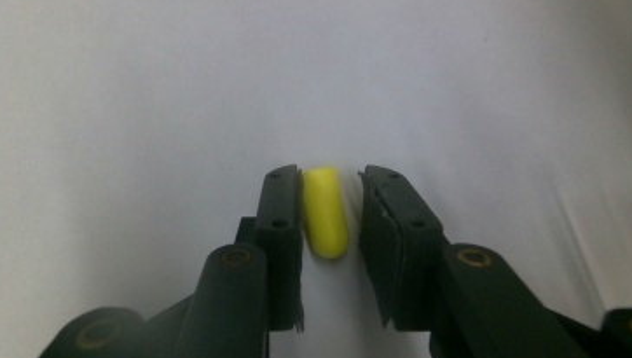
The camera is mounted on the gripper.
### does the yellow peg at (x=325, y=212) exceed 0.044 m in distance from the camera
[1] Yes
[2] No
[1]

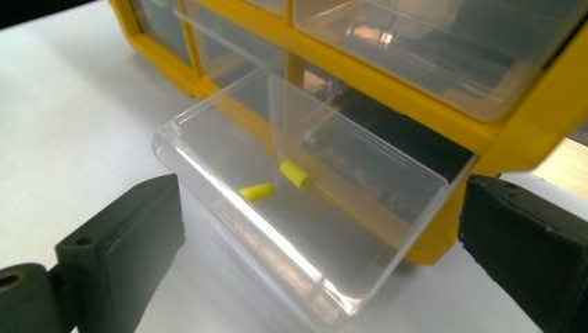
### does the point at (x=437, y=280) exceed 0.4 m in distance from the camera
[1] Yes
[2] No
[2]

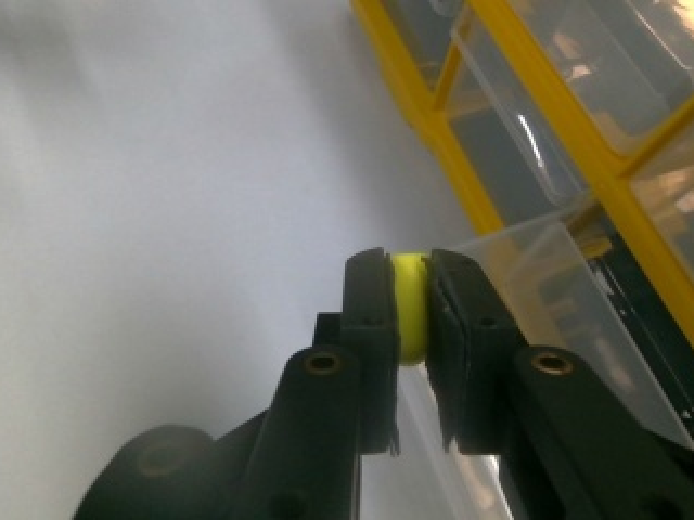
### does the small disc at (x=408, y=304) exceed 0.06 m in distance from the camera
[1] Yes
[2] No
[1]

